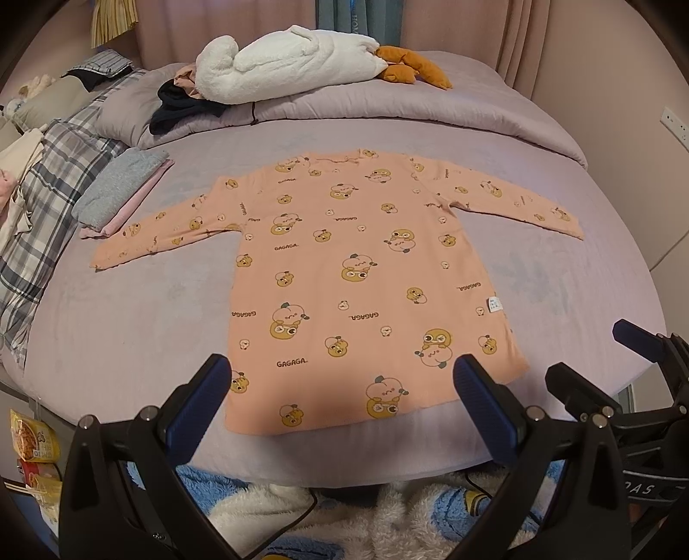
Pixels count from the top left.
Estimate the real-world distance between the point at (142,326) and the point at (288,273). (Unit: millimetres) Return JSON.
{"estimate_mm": 225}
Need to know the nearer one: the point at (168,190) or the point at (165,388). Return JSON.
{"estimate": "point at (165,388)"}
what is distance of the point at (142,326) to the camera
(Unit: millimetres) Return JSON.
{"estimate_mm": 281}
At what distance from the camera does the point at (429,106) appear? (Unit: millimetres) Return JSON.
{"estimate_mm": 533}
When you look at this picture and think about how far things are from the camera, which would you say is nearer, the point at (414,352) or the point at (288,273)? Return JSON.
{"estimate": "point at (414,352)"}
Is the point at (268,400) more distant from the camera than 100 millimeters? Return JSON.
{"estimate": true}
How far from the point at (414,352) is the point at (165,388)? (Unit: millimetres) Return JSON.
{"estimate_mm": 293}
